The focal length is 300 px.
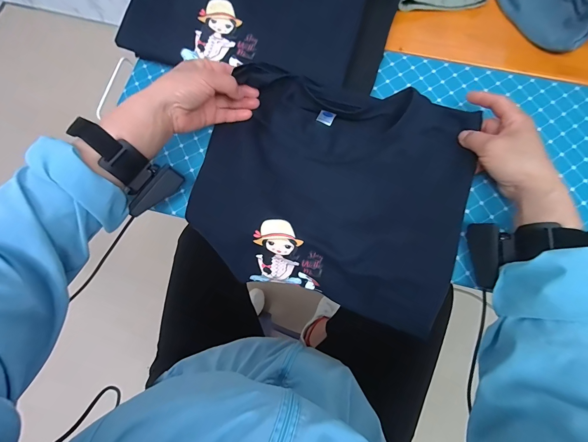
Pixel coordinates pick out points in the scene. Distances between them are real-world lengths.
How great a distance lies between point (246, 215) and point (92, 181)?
152 mm

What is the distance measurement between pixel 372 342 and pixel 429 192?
0.341 meters

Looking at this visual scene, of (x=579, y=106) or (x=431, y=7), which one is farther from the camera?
(x=431, y=7)

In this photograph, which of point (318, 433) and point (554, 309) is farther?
point (554, 309)

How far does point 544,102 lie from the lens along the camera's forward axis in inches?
15.18

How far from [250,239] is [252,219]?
0.024 metres

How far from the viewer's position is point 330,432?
21.2 cm

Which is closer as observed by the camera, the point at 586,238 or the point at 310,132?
the point at 586,238

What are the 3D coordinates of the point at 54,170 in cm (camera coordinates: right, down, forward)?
(-21.3, -4.5, 26.3)

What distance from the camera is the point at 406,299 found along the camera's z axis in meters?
0.325

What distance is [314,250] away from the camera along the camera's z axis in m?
0.340

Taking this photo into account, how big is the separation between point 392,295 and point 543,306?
129mm

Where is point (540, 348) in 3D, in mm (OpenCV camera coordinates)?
(203, 105, 243)

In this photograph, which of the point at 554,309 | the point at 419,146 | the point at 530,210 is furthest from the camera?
the point at 419,146

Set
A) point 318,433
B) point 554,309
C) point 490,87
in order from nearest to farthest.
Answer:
1. point 318,433
2. point 554,309
3. point 490,87

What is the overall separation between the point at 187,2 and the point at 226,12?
2.03 inches

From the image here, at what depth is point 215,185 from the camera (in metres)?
0.347

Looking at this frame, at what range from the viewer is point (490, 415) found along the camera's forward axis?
0.822ft

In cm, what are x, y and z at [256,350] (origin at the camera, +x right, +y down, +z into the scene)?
(-5.3, 18.1, 41.4)

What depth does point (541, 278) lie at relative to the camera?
25.3cm

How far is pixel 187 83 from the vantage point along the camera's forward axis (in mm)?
310

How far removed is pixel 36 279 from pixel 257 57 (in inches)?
13.75

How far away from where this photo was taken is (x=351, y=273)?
33.6cm
